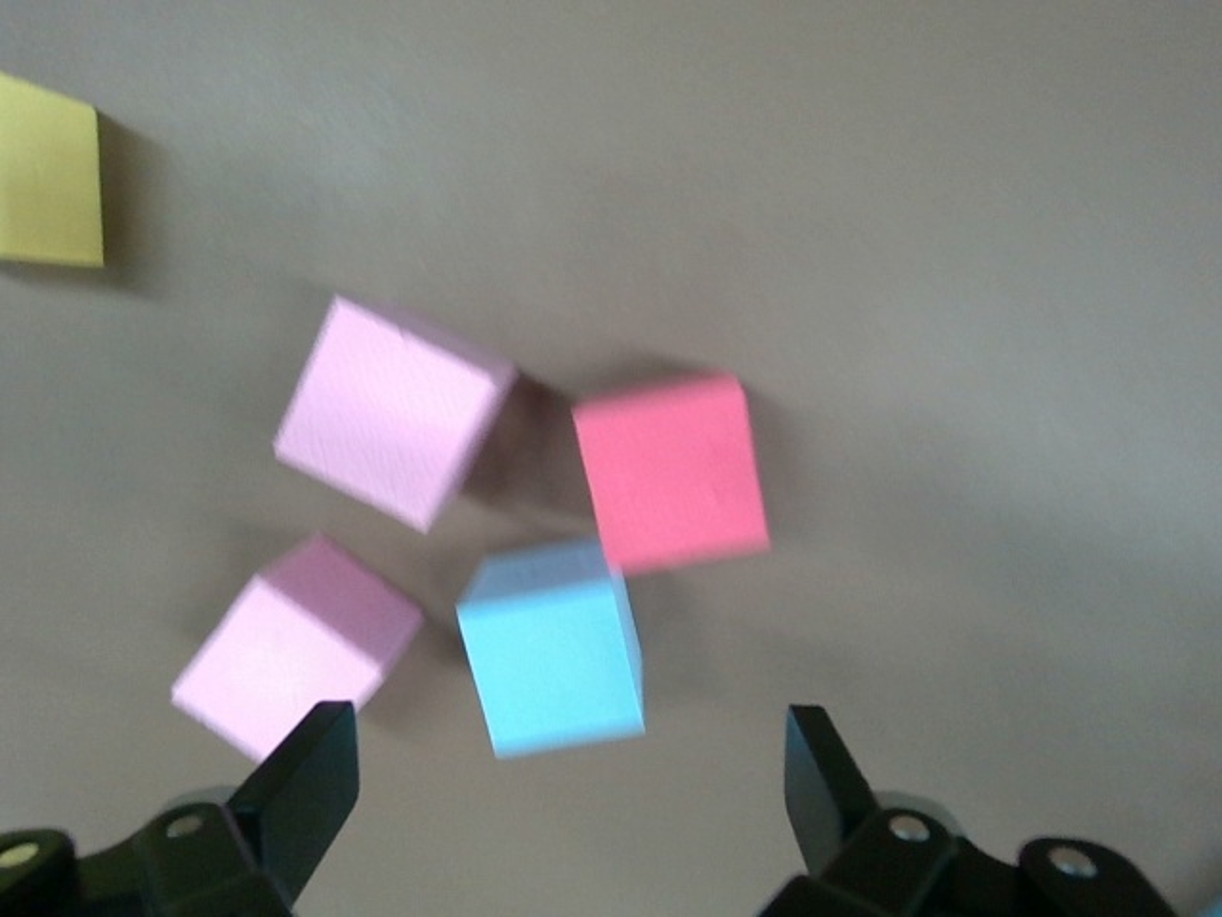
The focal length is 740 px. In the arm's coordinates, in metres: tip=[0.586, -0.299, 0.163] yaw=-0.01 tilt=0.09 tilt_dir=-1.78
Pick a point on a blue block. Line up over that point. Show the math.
Blue block: at (545, 612)
Going straight down, the gripper lands at: (594, 580)
Offset right in the image ≈ -0.019 m
Offset up in the image ≈ -0.011 m
Image right, in the arm's axes = (cos(yaw), sin(yaw)) = (cos(-0.01), sin(-0.01)) = (1.000, -0.010)
Image up, in the arm's axes = (-sin(yaw), cos(yaw)) = (0.010, 1.000)
Move = offset right × image right + offset up × image up = -0.019 × (1.000, -0.010) + (-0.011) × (0.010, 1.000) = (-0.019, -0.011) m
Target = tip + move = (0.586, -0.299) + (-0.019, -0.011) = (0.567, -0.310) m
Distance to move = √((-0.019)² + (-0.011)²) = 0.022 m
Lined up already (within 0.02 m)? 0.022 ≥ 0.02, so no
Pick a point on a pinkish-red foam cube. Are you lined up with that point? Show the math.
Pinkish-red foam cube: at (669, 453)
Going straight down, the gripper lands at: (594, 580)
Offset right in the image ≈ 0.028 m
Offset up in the image ≈ 0.047 m
Image right, in the arm's axes = (cos(yaw), sin(yaw)) = (cos(-0.01), sin(-0.01)) = (1.000, -0.010)
Image up, in the arm's axes = (-sin(yaw), cos(yaw)) = (0.010, 1.000)
Move = offset right × image right + offset up × image up = 0.028 × (1.000, -0.010) + 0.047 × (0.010, 1.000) = (0.028, 0.047) m
Target = tip + move = (0.586, -0.299) + (0.028, 0.047) = (0.614, -0.252) m
Distance to move = √(0.028² + 0.047²) = 0.055 m
Lined up (within 0.02 m)? 0.055 ≥ 0.02, so no
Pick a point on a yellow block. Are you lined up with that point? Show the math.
Yellow block: at (48, 128)
Going straight down, the gripper lands at: (594, 580)
Offset right in the image ≈ -0.206 m
Offset up in the image ≈ 0.171 m
Image right, in the arm's axes = (cos(yaw), sin(yaw)) = (cos(-0.01), sin(-0.01)) = (1.000, -0.010)
Image up, in the arm's axes = (-sin(yaw), cos(yaw)) = (0.010, 1.000)
Move = offset right × image right + offset up × image up = -0.206 × (1.000, -0.010) + 0.171 × (0.010, 1.000) = (-0.204, 0.173) m
Target = tip + move = (0.586, -0.299) + (-0.204, 0.173) = (0.382, -0.126) m
Distance to move = √((-0.204)² + 0.173²) = 0.267 m
Lined up (within 0.02 m)? 0.267 ≥ 0.02, so no
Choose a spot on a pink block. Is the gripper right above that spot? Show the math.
Pink block: at (316, 629)
Going straight down, the gripper lands at: (594, 580)
Offset right in the image ≈ -0.107 m
Offset up in the image ≈ -0.018 m
Image right, in the arm's axes = (cos(yaw), sin(yaw)) = (cos(-0.01), sin(-0.01)) = (1.000, -0.010)
Image up, in the arm's axes = (-sin(yaw), cos(yaw)) = (0.010, 1.000)
Move = offset right × image right + offset up × image up = -0.107 × (1.000, -0.010) + (-0.018) × (0.010, 1.000) = (-0.107, -0.017) m
Target = tip + move = (0.586, -0.299) + (-0.107, -0.017) = (0.479, -0.316) m
Distance to move = √((-0.107)² + (-0.017)²) = 0.108 m
Lined up (within 0.02 m)? 0.108 ≥ 0.02, so no
